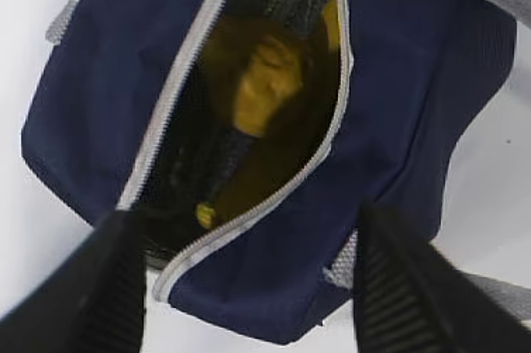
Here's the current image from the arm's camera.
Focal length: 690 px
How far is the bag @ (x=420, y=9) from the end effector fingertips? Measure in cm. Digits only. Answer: 14.5
